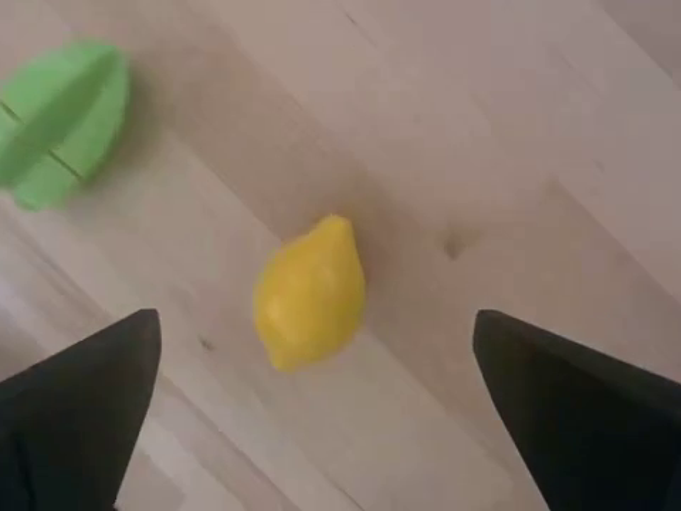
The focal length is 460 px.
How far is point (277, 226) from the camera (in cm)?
20.1
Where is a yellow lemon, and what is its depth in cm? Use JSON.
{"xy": [309, 288], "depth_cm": 16.5}
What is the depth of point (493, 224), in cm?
18.0
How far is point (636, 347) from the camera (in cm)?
17.7
